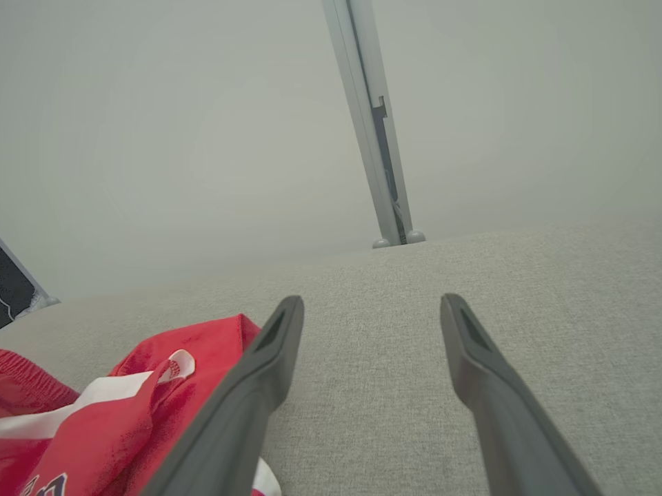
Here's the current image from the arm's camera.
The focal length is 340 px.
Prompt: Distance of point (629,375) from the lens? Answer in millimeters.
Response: 171 millimeters or so.

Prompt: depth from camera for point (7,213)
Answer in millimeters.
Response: Depth: 891 millimeters.

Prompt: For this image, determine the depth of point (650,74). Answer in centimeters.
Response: It's roughly 48 centimeters from the lens.

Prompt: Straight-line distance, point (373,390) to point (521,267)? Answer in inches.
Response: The distance is about 7 inches.

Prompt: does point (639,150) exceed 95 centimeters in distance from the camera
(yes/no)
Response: no

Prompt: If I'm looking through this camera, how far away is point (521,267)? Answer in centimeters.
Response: Roughly 29 centimeters from the viewpoint.

